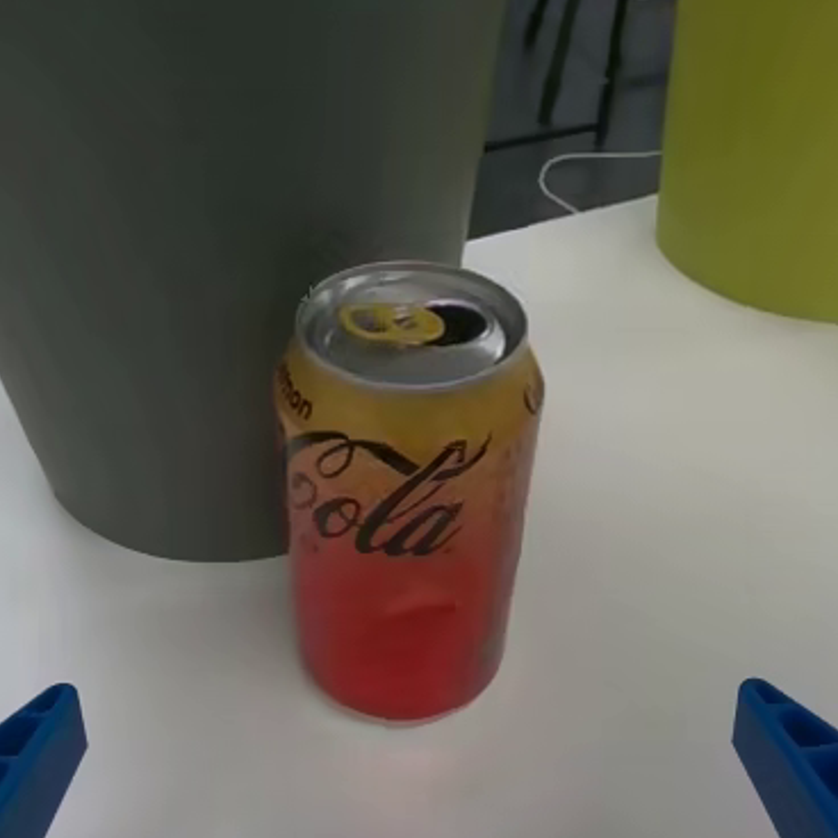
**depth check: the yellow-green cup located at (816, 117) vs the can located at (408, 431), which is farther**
yellow-green cup

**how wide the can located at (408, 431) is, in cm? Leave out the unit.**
5.8

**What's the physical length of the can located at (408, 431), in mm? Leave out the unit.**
128

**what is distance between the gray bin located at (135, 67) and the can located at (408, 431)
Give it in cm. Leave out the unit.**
9.6

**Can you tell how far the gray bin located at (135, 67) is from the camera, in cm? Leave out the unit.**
18.8

